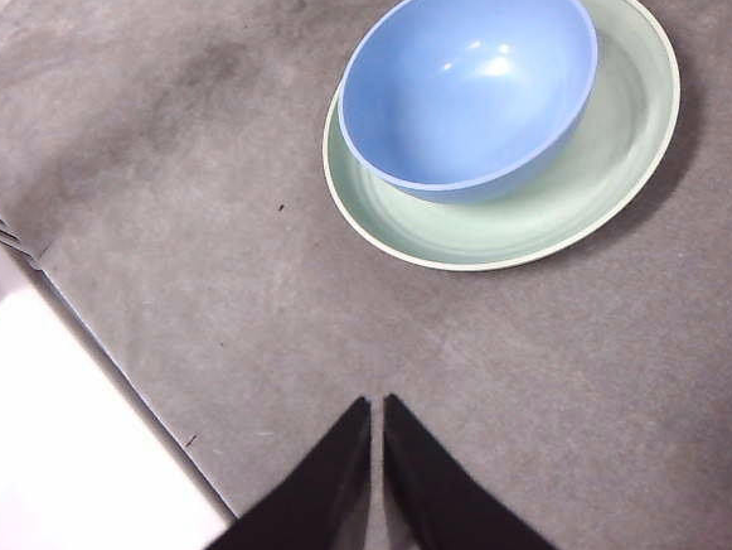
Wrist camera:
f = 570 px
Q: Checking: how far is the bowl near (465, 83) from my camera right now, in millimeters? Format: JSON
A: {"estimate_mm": 352}
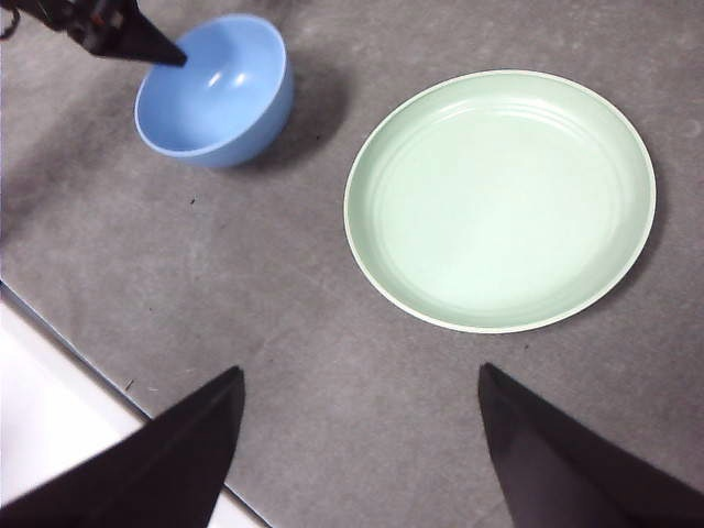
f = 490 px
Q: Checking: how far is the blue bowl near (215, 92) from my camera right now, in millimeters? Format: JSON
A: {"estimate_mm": 461}
